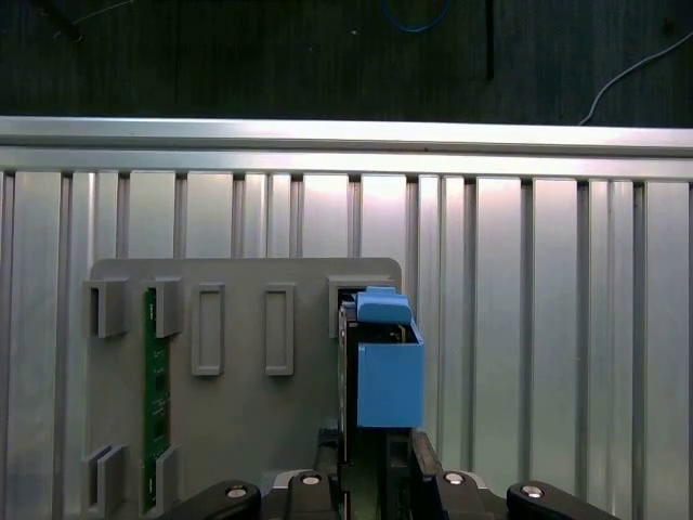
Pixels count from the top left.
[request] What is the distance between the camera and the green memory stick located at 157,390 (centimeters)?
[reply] The camera is 26.6 centimeters from the green memory stick located at 157,390.
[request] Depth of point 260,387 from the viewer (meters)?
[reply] 0.280 meters.
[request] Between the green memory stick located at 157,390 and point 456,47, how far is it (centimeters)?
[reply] The distance is about 115.0 centimeters.
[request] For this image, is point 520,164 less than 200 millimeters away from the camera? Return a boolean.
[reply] false
